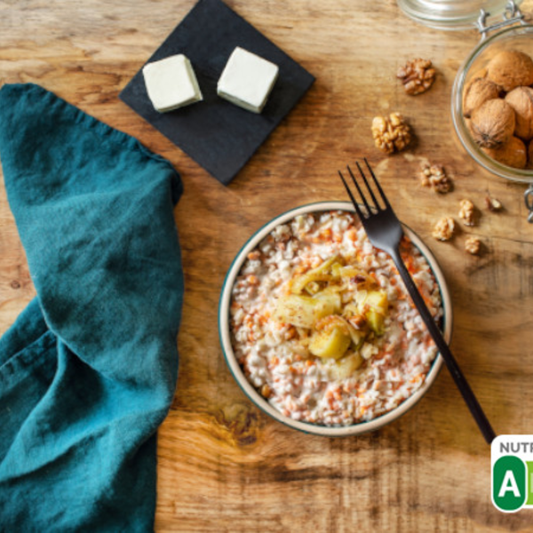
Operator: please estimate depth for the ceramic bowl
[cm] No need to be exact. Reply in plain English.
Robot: The photo places the ceramic bowl at a depth of 63 centimeters.
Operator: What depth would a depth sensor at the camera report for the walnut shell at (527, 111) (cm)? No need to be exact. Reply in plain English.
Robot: Looking through the camera, the walnut shell at (527, 111) is about 62 centimeters away.
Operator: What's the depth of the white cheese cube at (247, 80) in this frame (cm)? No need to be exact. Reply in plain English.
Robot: The white cheese cube at (247, 80) has a depth from the camera of 66 centimeters.
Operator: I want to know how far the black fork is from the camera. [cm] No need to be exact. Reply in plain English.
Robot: The photo places the black fork at a depth of 63 centimeters.
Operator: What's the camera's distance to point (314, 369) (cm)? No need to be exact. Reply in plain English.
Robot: From the viewpoint of this photo, point (314, 369) is 63 centimeters away.
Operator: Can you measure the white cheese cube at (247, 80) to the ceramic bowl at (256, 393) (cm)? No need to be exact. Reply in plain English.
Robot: A straight line from the white cheese cube at (247, 80) to the ceramic bowl at (256, 393) would be 20 centimeters long.
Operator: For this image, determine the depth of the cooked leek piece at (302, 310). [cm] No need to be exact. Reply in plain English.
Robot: From the lens, the cooked leek piece at (302, 310) is about 62 centimeters away.
